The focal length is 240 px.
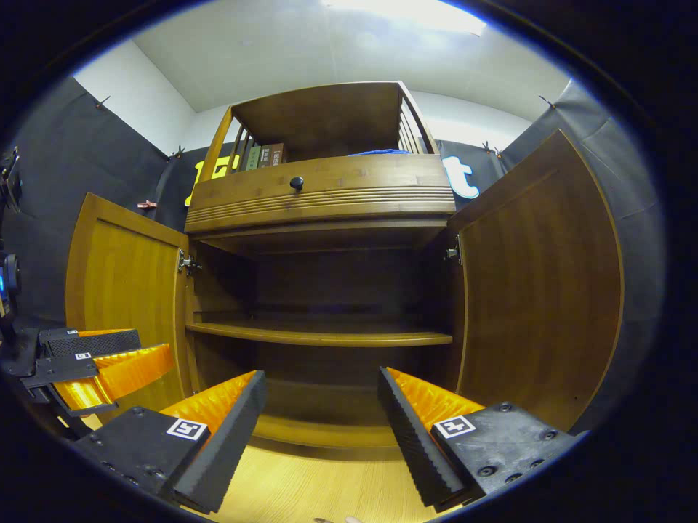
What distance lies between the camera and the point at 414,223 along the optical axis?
1.276 ft

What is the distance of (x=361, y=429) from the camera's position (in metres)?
0.41

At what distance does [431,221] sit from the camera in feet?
1.27

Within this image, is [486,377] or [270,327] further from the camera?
[270,327]

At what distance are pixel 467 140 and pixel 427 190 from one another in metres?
1.21

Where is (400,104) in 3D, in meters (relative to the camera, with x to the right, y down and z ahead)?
(0.191, -0.580, 0.586)

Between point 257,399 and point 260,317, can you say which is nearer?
point 257,399

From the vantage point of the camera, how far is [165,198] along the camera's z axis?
86.0 centimetres

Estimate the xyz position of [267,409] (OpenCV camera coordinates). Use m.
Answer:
(-0.208, 0.458, 0.485)

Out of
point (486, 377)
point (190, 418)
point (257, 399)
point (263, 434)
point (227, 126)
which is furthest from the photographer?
point (227, 126)

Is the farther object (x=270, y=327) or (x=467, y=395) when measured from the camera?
(x=270, y=327)

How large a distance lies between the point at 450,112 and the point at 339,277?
5.799 feet

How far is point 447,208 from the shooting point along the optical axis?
37.4cm

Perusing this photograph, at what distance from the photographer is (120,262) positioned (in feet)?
0.78

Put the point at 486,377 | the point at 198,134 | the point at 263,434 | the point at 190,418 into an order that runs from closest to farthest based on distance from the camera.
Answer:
the point at 190,418 → the point at 486,377 → the point at 263,434 → the point at 198,134

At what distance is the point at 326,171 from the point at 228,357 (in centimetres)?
59.8

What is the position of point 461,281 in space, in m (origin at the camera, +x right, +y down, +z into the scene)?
(0.180, 0.034, 0.340)

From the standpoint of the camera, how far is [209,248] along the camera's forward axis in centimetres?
49.4

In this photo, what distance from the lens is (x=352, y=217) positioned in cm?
39.3

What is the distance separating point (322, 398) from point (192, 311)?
0.46 metres

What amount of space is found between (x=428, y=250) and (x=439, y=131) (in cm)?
121.4

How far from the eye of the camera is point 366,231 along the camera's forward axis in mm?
426

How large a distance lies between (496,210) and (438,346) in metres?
0.32
